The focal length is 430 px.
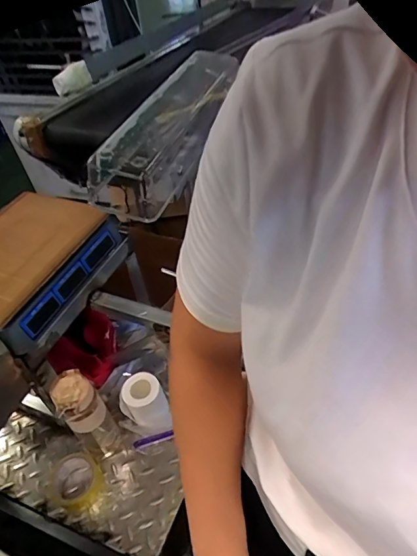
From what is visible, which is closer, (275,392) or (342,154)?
(342,154)

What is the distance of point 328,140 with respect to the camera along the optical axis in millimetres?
212

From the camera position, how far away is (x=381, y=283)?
0.701 ft

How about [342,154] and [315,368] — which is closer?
[342,154]

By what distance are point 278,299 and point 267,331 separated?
29mm

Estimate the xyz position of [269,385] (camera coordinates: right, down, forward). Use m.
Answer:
(0.039, 0.069, 0.274)

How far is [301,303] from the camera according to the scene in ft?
0.804

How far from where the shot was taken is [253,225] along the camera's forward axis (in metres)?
0.242

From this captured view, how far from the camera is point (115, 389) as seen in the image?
96.7cm

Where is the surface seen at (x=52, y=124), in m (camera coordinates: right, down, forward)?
(-0.393, -0.386, 1.069)

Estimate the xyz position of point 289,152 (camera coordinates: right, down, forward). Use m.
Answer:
(0.041, -0.064, 0.217)

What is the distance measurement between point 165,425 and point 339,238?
0.754 metres

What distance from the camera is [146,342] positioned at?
834 millimetres

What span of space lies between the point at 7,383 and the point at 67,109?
2.496 feet

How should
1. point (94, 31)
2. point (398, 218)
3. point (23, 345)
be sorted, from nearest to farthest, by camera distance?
point (398, 218) < point (23, 345) < point (94, 31)

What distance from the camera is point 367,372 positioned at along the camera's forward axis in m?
0.227

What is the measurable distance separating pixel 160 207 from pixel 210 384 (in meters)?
0.180

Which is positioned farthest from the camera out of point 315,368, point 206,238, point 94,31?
point 94,31

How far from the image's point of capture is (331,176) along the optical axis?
21.7 cm

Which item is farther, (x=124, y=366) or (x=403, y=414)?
(x=124, y=366)

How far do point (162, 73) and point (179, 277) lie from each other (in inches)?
58.25

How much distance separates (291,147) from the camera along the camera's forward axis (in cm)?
21.6
